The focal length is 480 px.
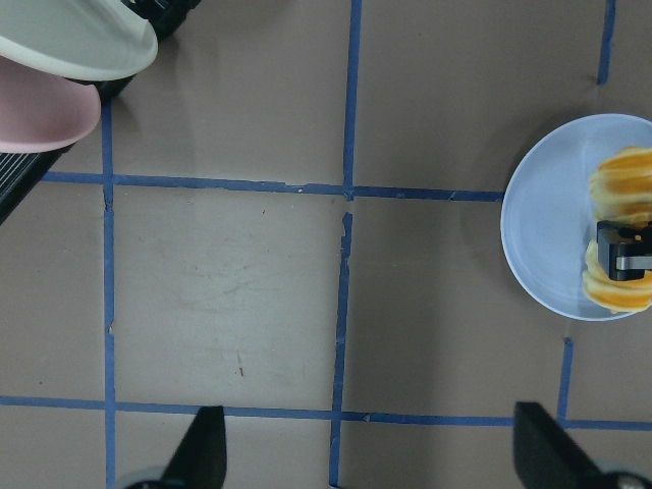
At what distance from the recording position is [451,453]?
52.7 centimetres

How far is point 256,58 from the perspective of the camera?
1.484 feet

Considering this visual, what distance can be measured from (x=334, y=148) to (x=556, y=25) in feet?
0.782

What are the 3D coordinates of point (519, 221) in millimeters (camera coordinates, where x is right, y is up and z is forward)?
(184, 22, 477)

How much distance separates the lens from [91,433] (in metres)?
0.521

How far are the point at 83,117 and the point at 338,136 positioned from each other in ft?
0.739

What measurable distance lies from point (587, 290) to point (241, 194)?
360 millimetres

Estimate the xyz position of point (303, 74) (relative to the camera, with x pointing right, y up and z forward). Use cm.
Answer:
(-3.0, 16.1, 45.6)

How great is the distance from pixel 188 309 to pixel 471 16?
400mm

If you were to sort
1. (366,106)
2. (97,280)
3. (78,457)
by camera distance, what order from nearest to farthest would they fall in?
1. (366,106)
2. (97,280)
3. (78,457)

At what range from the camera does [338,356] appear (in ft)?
1.666

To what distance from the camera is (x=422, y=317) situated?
50.1 cm

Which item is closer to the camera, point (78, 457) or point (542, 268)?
point (542, 268)

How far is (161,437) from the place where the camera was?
525 millimetres

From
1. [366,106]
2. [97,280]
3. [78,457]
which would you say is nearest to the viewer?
[366,106]

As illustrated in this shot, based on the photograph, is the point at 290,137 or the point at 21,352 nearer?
the point at 290,137

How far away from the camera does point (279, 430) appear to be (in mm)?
524

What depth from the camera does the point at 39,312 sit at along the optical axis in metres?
0.497

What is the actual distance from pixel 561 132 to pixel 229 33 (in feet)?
1.084

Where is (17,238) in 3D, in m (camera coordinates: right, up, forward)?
(-0.322, 0.005, 0.483)

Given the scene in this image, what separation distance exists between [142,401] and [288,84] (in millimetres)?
369

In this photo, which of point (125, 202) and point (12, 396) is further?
point (12, 396)

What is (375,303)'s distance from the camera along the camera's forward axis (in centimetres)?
49.8
